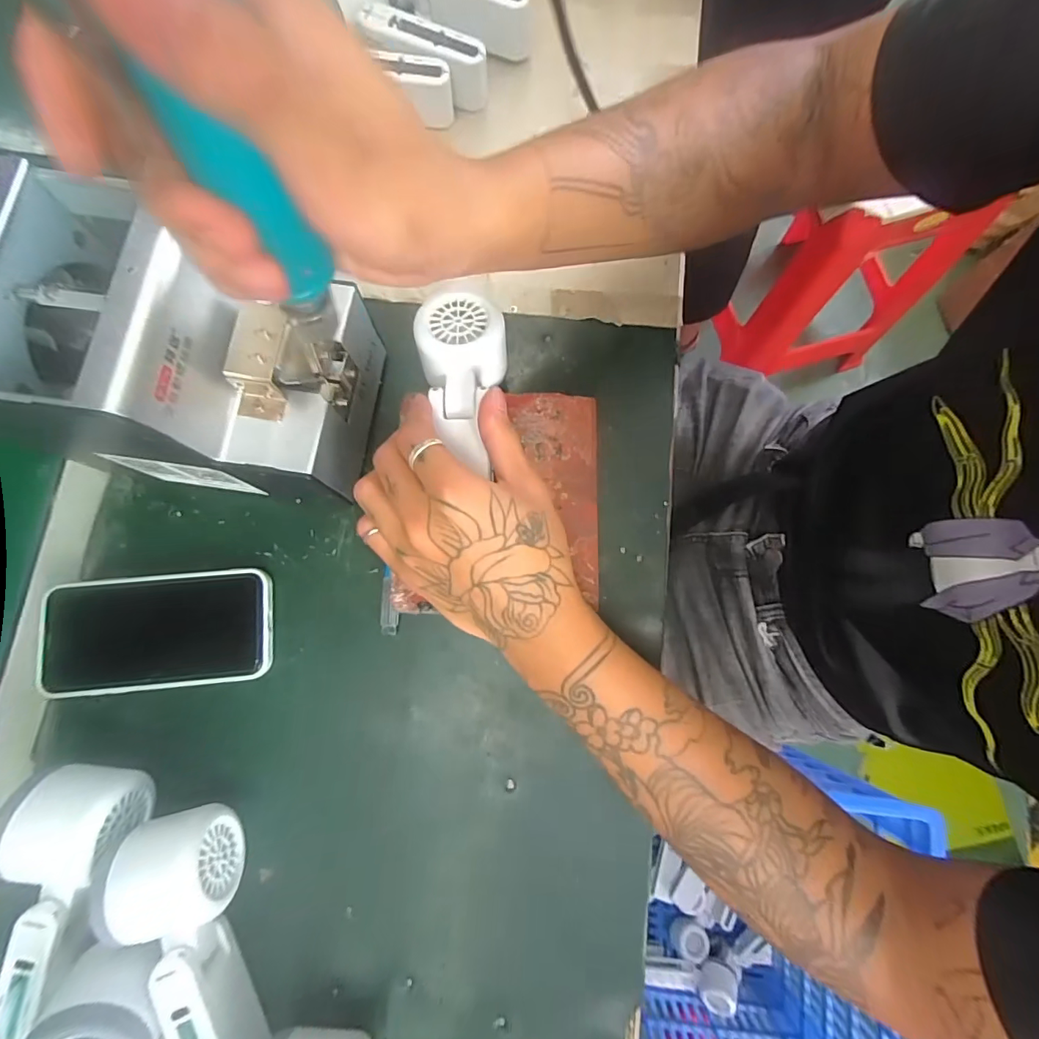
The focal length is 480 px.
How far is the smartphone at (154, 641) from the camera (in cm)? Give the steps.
Edge pixels: (39, 643), (273, 624)
Actual span across the view: about 15.7 cm
Apparent span = sqrt((273 - 39)^2 + (643 - 624)^2) = 235 px
Depth = focal length * actual span / apparent span = 480 * 15.7 / 235 = 32.1 cm
